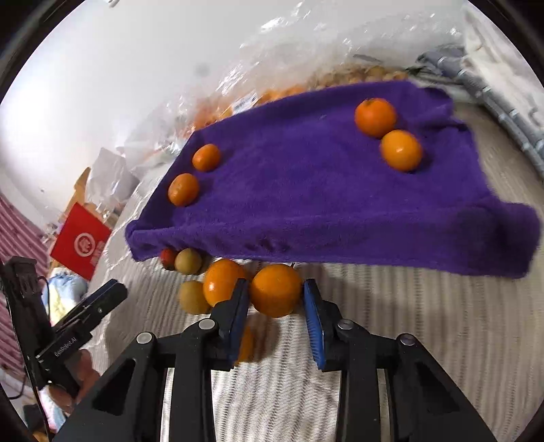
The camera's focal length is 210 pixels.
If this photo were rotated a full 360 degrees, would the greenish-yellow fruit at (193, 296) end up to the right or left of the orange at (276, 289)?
left

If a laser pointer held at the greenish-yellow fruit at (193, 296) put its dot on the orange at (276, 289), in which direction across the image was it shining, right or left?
right

